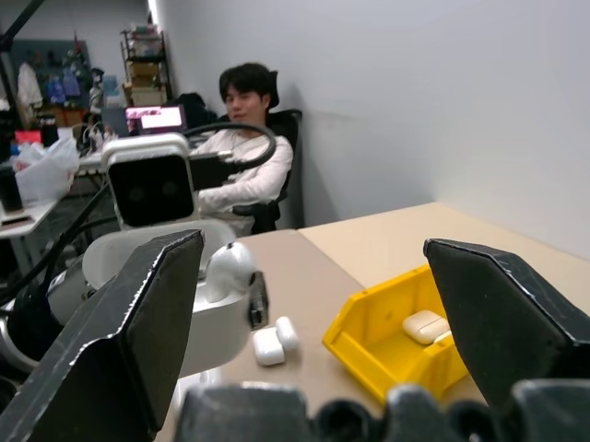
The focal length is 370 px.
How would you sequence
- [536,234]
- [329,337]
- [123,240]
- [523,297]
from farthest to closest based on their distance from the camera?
[536,234] > [329,337] > [123,240] > [523,297]

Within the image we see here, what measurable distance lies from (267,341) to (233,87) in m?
1.07

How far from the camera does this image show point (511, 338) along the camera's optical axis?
6.8 centimetres

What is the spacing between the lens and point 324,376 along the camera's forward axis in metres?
0.38

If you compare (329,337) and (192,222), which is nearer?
(192,222)

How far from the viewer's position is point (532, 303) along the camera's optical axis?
0.207 feet

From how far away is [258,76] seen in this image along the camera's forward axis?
1.27 metres

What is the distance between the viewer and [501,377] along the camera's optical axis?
0.07m

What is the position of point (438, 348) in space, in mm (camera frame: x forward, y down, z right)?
(308, 111, 125)

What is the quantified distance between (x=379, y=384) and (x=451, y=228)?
0.49 metres

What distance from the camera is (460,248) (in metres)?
0.09

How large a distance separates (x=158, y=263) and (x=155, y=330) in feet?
0.04

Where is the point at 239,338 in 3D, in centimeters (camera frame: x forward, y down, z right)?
(13.5, 4.4, -2.0)

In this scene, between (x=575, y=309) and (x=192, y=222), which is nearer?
(x=575, y=309)

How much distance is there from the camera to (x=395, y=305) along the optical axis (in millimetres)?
425

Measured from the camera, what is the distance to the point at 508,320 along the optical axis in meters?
0.07

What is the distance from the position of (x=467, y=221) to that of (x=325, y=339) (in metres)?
0.52
